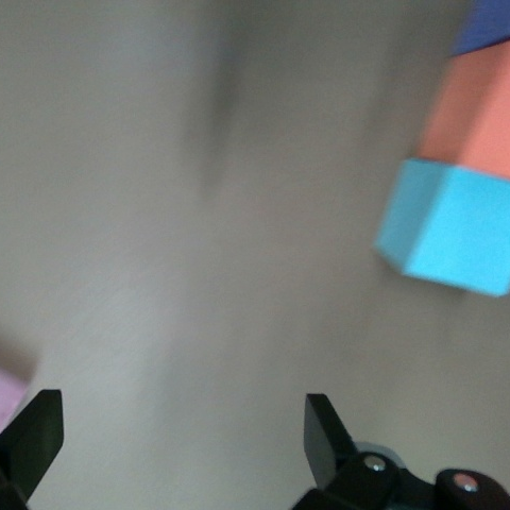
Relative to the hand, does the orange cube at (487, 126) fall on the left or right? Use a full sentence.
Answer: To center on the orange cube at (487, 126), the arm must translate right.
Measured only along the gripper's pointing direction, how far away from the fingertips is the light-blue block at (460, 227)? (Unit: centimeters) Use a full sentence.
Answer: The axial distance from the jaws to the light-blue block at (460, 227) is 6.3cm.
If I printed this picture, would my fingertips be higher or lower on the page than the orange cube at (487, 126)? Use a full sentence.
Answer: In the picture, the fingertips appear lower than the orange cube at (487, 126).
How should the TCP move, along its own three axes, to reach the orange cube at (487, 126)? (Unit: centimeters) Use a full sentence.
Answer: Using the gripper's own axes, the move from the fingertips to the orange cube at (487, 126) is 15.0cm right, 12.5cm up and 5.3cm forward.
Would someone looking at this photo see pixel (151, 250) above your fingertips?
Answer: Yep.
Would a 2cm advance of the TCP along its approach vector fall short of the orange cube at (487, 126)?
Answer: yep
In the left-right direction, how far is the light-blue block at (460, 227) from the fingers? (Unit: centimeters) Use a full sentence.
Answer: Lining my fingers up with the light-blue block at (460, 227) takes a sideways move of 14.5cm right.
